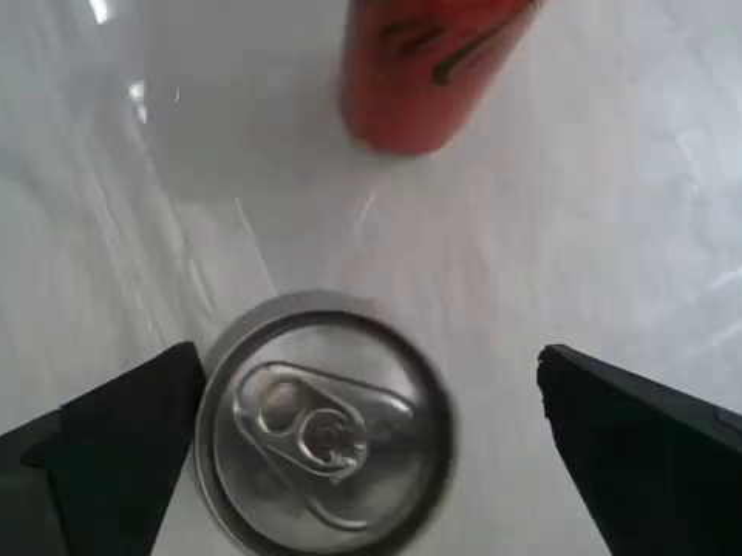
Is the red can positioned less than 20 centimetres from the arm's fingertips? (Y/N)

Y.

